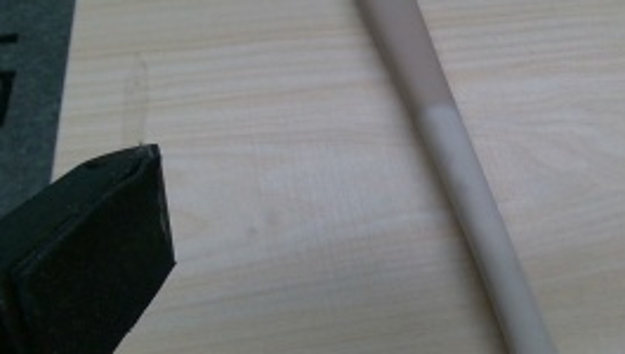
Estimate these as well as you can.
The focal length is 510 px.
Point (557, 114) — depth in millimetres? 194
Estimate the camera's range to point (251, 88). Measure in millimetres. 217
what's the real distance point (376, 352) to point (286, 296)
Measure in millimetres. 36
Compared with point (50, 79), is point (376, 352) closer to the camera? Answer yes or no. Yes
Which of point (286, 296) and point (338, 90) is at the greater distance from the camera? point (338, 90)
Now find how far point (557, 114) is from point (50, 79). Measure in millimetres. 1014
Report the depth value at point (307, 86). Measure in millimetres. 214
